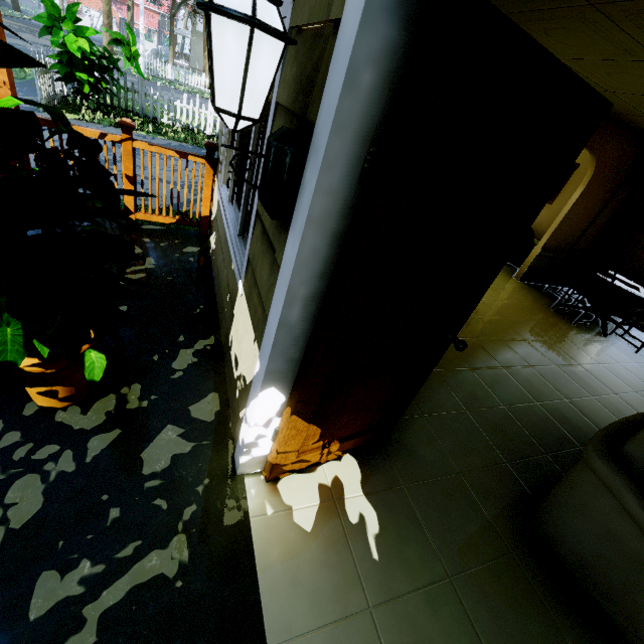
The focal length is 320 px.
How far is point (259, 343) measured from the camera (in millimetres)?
1532

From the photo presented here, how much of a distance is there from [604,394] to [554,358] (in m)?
0.63

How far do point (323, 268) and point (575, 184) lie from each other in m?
7.79

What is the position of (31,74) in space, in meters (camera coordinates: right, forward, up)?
(-10.33, 11.45, 8.79)

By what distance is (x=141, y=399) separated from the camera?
6.63 feet

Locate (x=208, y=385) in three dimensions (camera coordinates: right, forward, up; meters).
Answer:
(-0.79, 2.26, -0.45)

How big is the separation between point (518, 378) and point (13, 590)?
13.4 ft

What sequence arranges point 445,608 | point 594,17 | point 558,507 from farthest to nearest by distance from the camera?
1. point 594,17
2. point 558,507
3. point 445,608

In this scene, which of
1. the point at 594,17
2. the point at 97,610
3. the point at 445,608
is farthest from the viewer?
the point at 594,17

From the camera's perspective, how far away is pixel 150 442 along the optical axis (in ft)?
6.00

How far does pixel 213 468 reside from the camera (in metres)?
1.82

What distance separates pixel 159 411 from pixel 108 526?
652mm

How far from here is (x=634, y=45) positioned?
2.45 meters

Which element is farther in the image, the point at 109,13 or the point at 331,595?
the point at 109,13

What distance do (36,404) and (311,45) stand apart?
222 cm

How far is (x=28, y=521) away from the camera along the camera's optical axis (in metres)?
1.40

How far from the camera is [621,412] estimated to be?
362cm

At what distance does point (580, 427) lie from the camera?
10.4 feet

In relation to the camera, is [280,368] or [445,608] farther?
[445,608]

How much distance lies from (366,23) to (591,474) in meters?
2.26

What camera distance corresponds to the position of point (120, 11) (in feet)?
196

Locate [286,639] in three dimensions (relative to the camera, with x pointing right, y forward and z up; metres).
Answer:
(-0.15, 1.34, -1.33)
